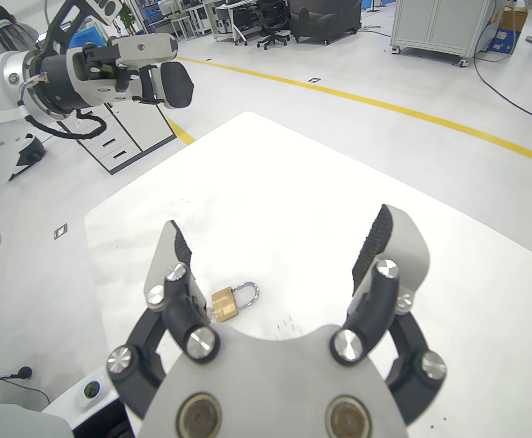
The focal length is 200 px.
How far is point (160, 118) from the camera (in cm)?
208.4
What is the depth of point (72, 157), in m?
2.710
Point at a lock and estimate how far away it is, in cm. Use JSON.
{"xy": [224, 309], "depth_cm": 30.5}
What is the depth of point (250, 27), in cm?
432.5
